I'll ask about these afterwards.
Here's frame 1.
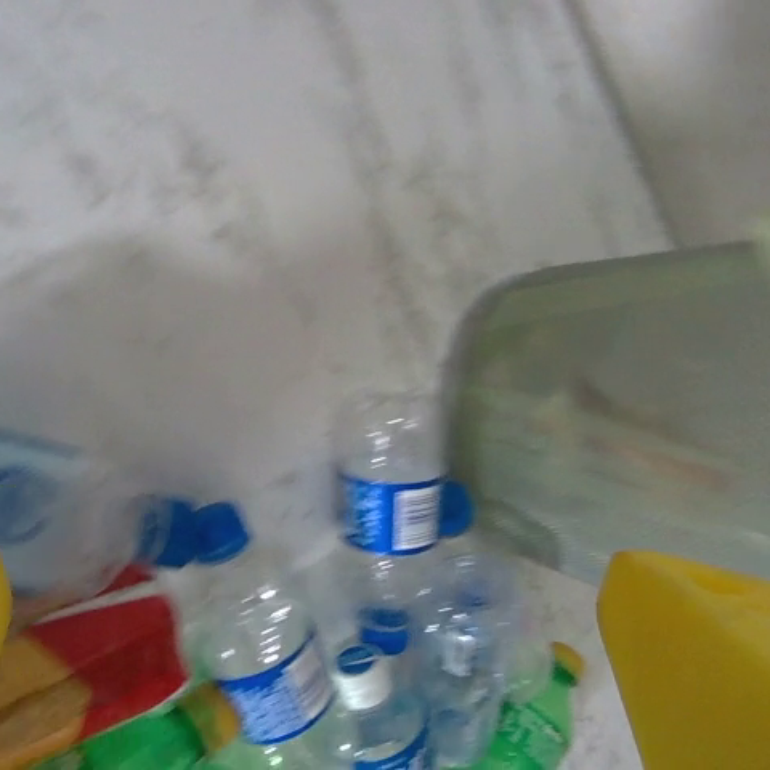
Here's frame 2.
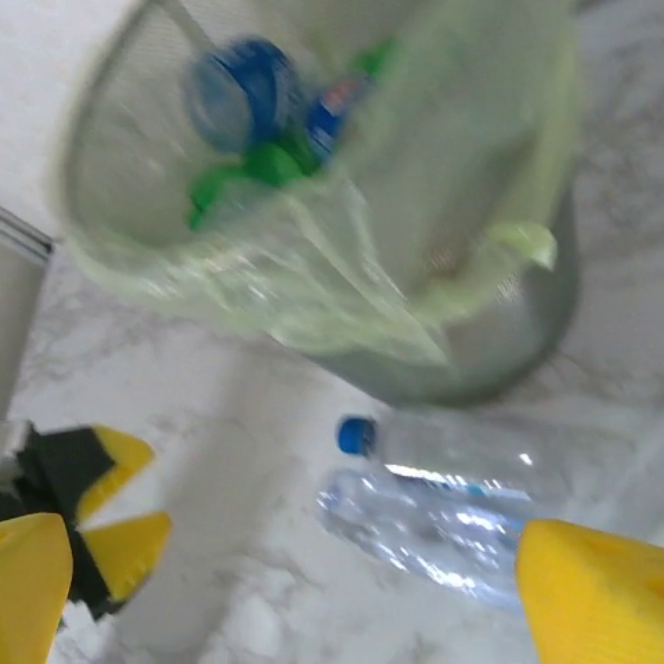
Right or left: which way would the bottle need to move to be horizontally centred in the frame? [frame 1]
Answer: right
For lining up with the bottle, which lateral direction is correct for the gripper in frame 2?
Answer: right
